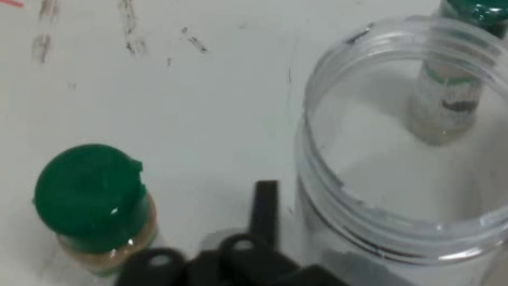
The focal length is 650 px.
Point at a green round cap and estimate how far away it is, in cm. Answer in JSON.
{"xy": [90, 195], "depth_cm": 23.0}
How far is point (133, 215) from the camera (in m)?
0.237
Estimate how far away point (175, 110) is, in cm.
37.2
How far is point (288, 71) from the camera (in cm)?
38.7
